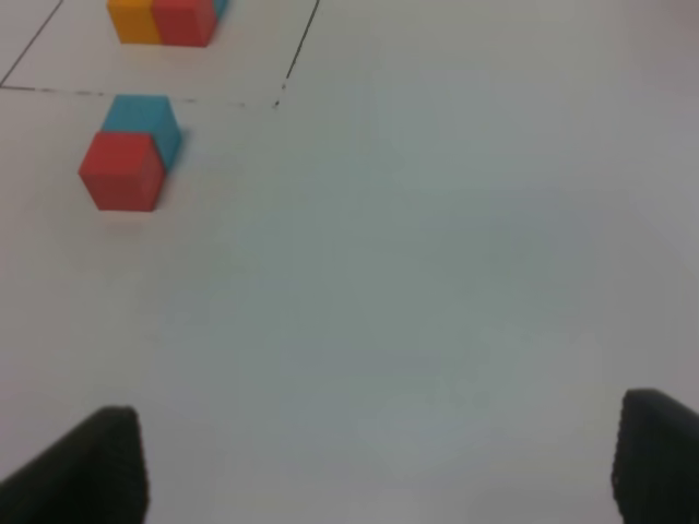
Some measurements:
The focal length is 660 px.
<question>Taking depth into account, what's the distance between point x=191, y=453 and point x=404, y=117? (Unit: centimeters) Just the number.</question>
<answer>29.4</answer>
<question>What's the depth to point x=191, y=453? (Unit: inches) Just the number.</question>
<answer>14.0</answer>
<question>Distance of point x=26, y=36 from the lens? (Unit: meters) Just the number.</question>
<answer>0.611</answer>
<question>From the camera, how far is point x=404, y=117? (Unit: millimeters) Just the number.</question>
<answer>509</answer>
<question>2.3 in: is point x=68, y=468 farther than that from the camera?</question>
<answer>Yes.</answer>
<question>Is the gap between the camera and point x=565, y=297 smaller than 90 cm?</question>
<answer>Yes.</answer>
